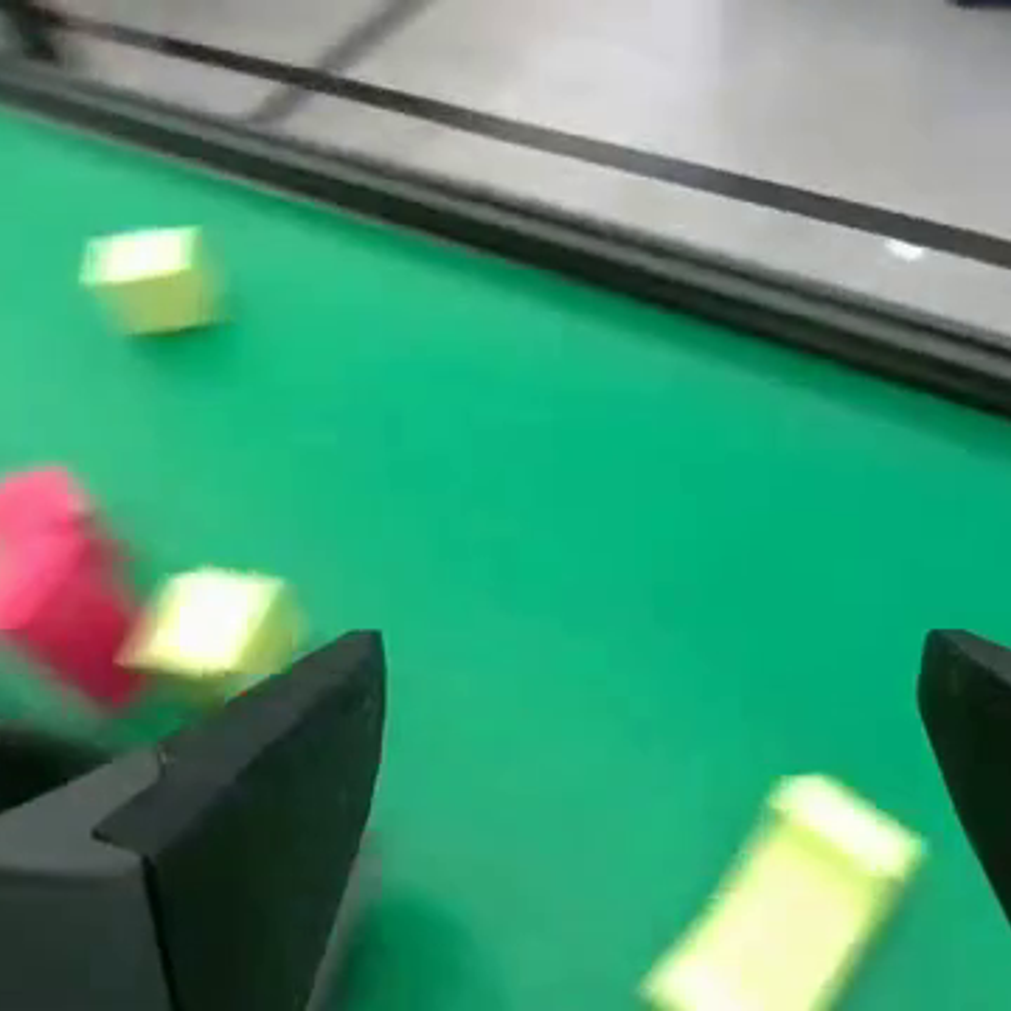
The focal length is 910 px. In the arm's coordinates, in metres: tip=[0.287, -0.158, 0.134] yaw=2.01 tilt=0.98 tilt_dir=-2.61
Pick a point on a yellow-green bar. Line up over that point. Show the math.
Yellow-green bar: pixel (782, 900)
Spot straight below the gripper: (690, 915)
Gap right in the image ~ 0.021 m
Gap up in the image ~ 0.000 m
Image right, in the arm's axes = (cos(yaw), sin(yaw)) = (cos(2.01), sin(2.01)) = (-0.425, 0.905)
Image up, in the arm's axes = (-sin(yaw), cos(yaw)) = (-0.905, -0.425)
Move = gap right * image right + gap up * image up = 0.021 * (-0.425, 0.905) + 0.000 * (-0.905, -0.425) = (-0.009, 0.019) m
New position = tip + move = (0.287, -0.158) + (-0.009, 0.019) = (0.278, -0.139) m
Length of the move = sqrt((-0.009)**2 + 0.019**2) = 0.021 m
Lined up before moving (within 0.02 m)? 0.021 >= 0.02, so no
